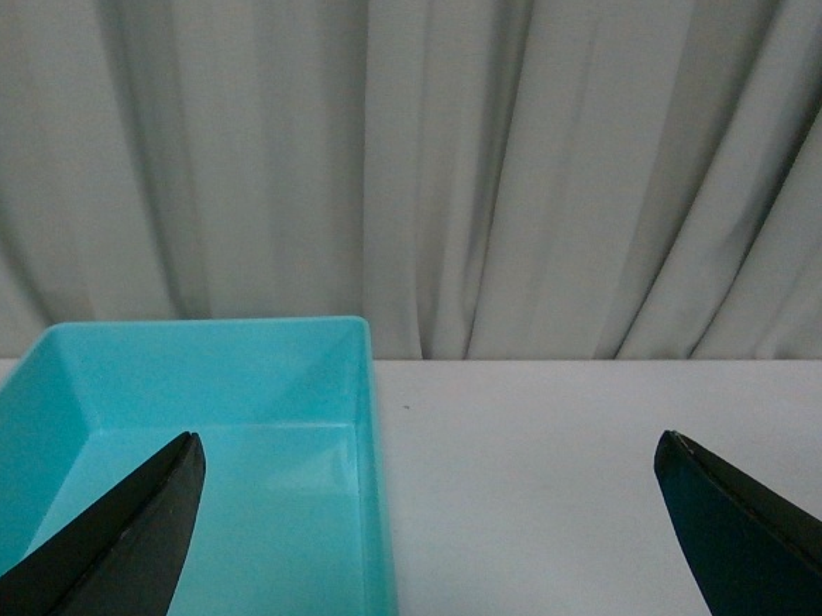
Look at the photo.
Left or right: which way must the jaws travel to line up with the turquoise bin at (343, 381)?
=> Should be left.
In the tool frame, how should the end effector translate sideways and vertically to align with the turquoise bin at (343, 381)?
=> It's 0.030 metres left and 0.207 metres down in the gripper's frame.
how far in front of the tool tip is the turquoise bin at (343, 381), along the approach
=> Roughly 0.298 metres ahead of the tips.
